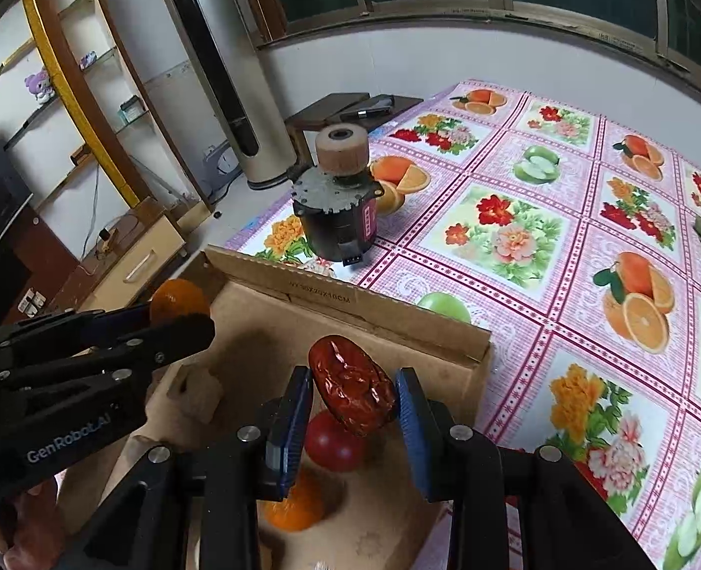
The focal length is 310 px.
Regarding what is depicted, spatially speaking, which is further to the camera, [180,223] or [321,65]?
[180,223]

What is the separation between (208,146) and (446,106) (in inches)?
73.11

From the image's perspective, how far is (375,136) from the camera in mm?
341

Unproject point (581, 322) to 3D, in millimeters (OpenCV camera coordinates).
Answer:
(149, 23, 157)

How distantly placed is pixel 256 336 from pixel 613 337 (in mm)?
240

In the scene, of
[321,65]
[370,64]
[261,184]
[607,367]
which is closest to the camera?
[607,367]

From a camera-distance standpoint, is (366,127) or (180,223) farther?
(180,223)

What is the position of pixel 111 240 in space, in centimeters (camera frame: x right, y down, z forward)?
(-135.4, -26.7, 134.6)

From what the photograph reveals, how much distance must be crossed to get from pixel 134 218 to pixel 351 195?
1805 millimetres

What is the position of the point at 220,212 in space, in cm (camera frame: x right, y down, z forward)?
(-82.1, -46.3, 179.4)

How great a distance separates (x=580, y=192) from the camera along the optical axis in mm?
225

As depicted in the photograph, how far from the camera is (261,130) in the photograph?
157.4 cm

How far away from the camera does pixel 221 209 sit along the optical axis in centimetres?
182.0

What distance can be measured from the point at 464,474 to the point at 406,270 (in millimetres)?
166

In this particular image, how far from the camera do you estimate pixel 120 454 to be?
15.6 centimetres

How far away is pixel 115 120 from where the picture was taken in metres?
1.164

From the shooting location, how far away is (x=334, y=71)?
1.317 meters

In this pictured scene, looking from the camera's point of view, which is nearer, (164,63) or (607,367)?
(607,367)

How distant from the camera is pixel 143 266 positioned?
1388 millimetres

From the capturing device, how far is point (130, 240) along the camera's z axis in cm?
131.7

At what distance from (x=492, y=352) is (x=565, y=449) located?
77mm

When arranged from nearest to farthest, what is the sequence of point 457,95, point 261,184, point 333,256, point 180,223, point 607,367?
point 607,367, point 333,256, point 457,95, point 180,223, point 261,184

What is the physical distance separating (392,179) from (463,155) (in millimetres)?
87
